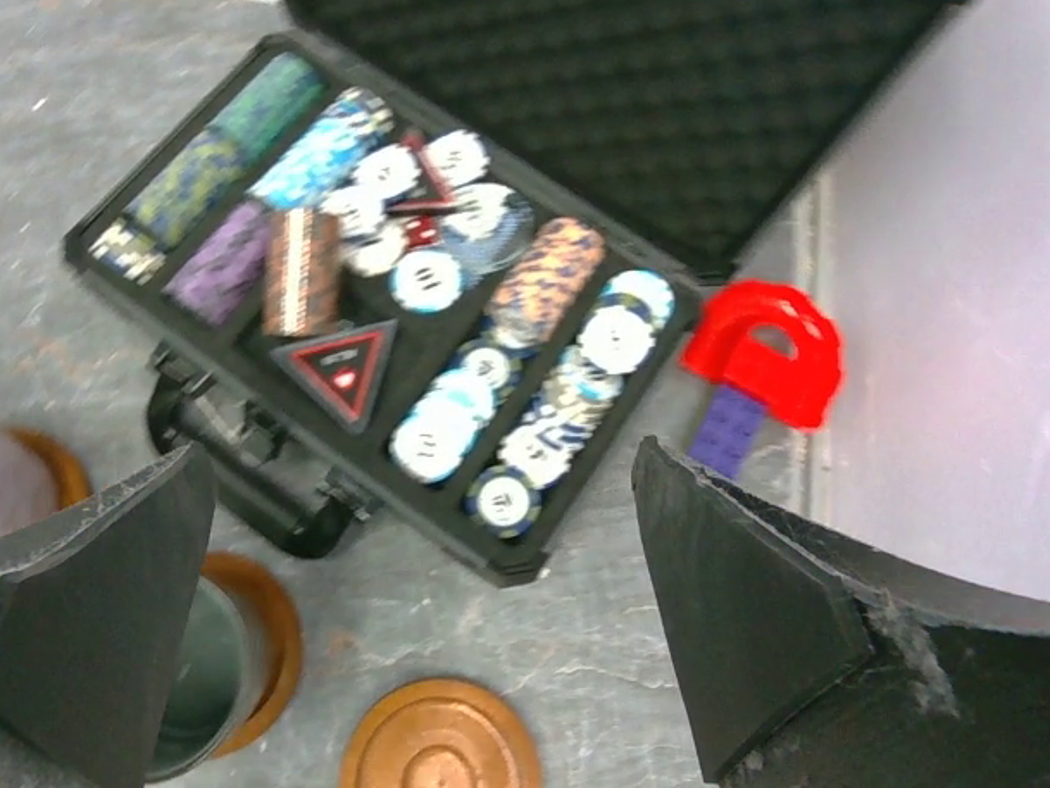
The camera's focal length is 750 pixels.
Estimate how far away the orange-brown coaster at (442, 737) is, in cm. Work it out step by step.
True span ≈ 9.5 cm
Edge pixels: (354, 733), (528, 733)
Span in pixels = 528 - 354 = 174 px
Depth = focal length * true span / span in pixels = 750 * 9.5 / 174 = 40.9 cm
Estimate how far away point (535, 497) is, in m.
0.415
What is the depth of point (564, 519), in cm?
40.4
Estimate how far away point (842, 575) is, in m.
0.082
